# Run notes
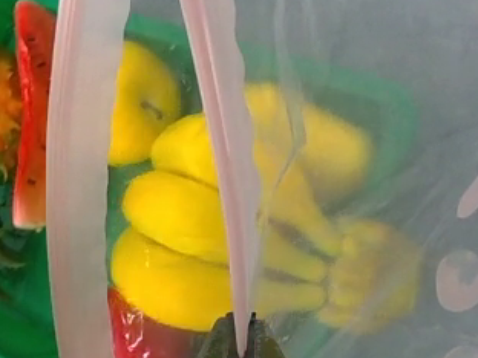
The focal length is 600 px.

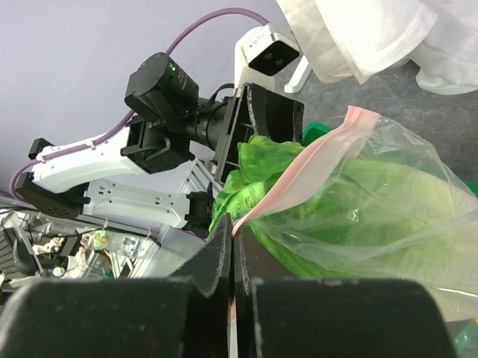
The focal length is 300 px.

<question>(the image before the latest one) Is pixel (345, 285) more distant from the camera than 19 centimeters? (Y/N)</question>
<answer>Y</answer>
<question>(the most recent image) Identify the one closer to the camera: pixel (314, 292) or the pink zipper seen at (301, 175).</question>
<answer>pixel (314, 292)</answer>
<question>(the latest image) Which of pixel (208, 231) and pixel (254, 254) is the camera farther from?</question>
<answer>pixel (208, 231)</answer>
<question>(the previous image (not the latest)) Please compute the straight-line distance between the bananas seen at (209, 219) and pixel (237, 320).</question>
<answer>15.7 centimeters</answer>
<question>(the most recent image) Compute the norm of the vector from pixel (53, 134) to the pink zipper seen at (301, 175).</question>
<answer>78.1 centimeters</answer>
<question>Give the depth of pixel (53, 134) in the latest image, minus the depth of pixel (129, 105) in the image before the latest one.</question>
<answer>37.0 centimeters</answer>
